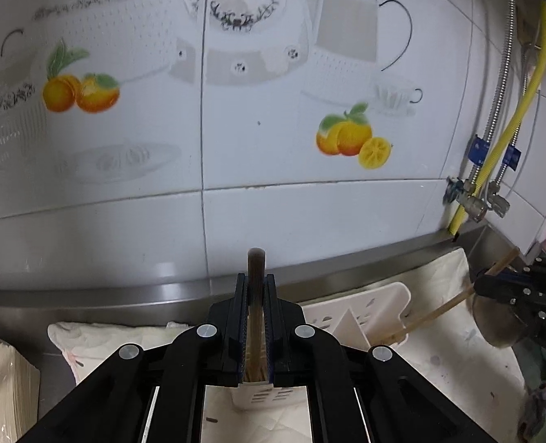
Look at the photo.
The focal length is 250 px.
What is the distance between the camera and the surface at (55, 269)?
192mm
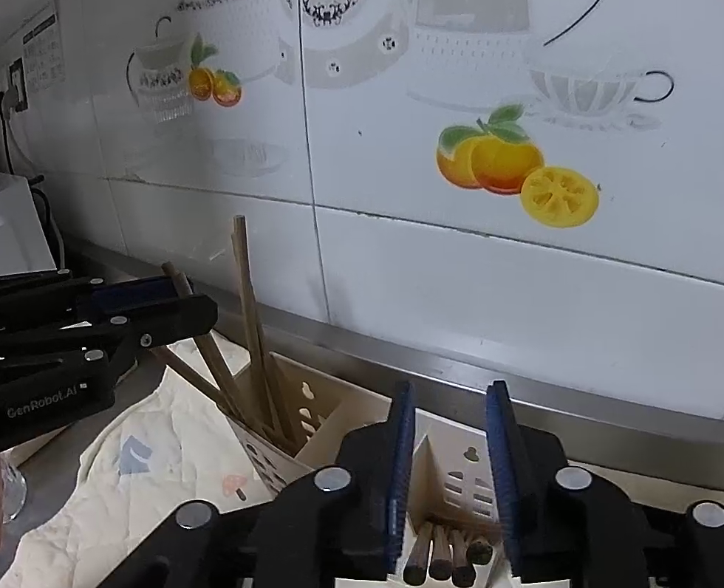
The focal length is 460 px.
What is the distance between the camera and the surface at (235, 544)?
71mm
